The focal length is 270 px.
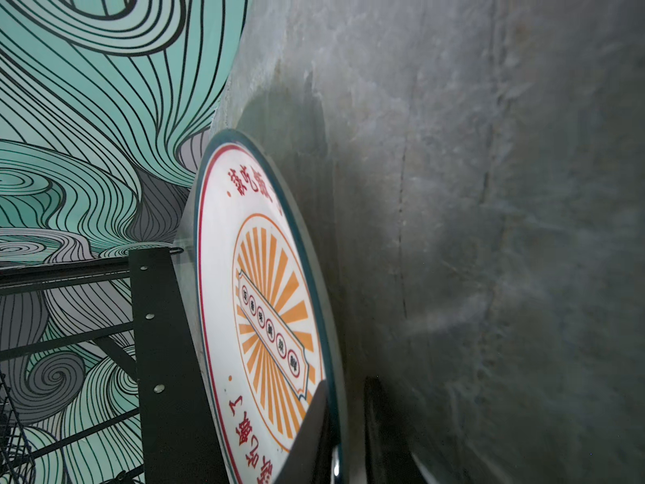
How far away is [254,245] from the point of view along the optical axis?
0.164 m

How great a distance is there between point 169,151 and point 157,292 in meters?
0.169

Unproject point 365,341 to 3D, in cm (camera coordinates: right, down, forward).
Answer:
(1.7, 3.5, 10.2)

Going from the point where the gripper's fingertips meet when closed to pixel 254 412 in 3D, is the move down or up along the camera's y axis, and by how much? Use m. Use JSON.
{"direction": "down", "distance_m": 0.058}

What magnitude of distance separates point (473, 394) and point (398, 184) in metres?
0.059

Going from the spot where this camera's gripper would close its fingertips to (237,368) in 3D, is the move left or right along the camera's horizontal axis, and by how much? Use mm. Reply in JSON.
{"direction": "left", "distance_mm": 72}

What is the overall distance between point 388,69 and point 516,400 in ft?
0.301

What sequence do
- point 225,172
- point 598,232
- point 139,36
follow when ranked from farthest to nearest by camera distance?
point 139,36 → point 225,172 → point 598,232

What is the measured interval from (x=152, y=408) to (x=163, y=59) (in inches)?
10.97

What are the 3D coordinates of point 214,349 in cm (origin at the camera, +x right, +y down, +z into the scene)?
(-8.7, 8.2, 23.0)

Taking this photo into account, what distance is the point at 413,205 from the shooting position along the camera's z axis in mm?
81

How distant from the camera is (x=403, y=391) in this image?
8.7 cm

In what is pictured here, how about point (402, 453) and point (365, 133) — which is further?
point (365, 133)

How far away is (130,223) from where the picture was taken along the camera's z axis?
0.562 m

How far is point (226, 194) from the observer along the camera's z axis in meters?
0.179

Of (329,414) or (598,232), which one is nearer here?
(598,232)

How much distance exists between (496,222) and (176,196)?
20.24 inches

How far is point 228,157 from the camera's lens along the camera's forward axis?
15.2 cm

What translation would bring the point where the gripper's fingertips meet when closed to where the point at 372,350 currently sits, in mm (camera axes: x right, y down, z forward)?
(10, -13, 3)

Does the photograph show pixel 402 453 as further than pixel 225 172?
No

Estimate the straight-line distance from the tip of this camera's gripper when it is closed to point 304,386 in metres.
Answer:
0.041

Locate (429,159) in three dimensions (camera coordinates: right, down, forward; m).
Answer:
(0.031, -0.022, 0.075)

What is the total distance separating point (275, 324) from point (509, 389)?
115mm

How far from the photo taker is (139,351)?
0.294m

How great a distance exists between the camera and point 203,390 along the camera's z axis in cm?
27.0

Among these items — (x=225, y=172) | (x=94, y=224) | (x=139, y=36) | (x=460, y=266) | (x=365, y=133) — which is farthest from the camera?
(x=94, y=224)

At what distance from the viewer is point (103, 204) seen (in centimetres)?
47.4
